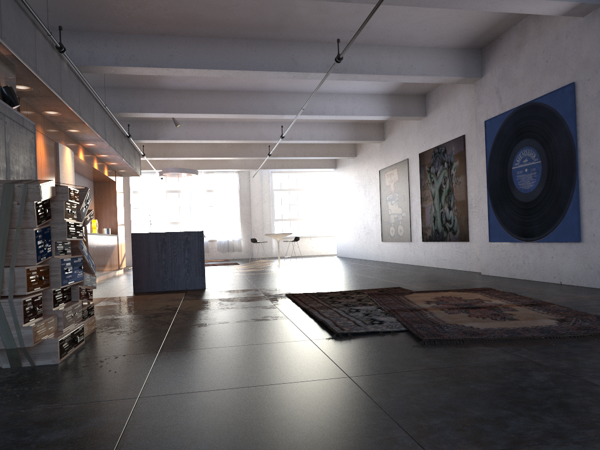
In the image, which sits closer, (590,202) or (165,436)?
(165,436)

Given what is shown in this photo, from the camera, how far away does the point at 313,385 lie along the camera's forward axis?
271 centimetres

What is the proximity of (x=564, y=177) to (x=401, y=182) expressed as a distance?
672 centimetres

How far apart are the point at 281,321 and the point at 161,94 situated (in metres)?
7.57

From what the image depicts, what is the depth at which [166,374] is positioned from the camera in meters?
3.06

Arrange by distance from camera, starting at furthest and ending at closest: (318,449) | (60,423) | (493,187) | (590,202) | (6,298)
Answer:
(493,187) → (590,202) → (6,298) → (60,423) → (318,449)

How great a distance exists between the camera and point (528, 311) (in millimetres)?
4720

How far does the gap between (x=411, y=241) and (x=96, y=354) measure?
10218 millimetres

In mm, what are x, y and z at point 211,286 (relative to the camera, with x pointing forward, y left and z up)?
(8916, 1894, -867)

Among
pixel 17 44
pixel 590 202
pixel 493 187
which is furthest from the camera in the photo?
pixel 493 187

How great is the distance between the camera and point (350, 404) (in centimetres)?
238

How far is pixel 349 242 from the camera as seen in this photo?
62.0ft

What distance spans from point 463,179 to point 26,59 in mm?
7718

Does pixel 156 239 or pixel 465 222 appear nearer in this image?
pixel 156 239

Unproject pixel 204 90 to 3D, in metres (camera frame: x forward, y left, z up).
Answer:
(10.91, 2.47, 3.07)

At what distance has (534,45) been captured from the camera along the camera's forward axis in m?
7.63

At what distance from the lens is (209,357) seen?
3478 mm

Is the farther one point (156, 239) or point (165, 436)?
point (156, 239)

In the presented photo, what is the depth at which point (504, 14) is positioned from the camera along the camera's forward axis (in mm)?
7684

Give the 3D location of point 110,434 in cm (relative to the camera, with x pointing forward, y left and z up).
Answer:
(212, 87, -81)

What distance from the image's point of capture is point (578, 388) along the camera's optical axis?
8.17 feet

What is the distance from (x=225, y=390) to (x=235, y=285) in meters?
6.49

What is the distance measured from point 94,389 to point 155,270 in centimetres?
586
